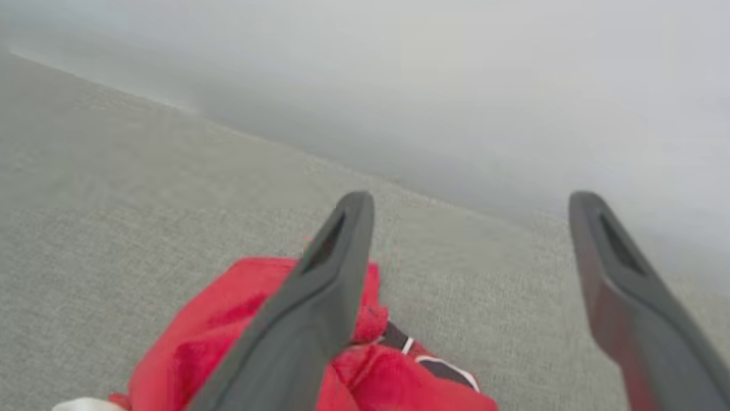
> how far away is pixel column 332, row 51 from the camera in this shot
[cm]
about 46.0 centimetres
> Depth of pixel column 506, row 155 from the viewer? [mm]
about 464 millimetres
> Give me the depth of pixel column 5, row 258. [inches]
about 11.5 inches
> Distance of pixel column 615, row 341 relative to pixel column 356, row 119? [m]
about 0.448 metres
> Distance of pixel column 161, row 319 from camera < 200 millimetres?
no
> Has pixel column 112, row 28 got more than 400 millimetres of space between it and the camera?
yes
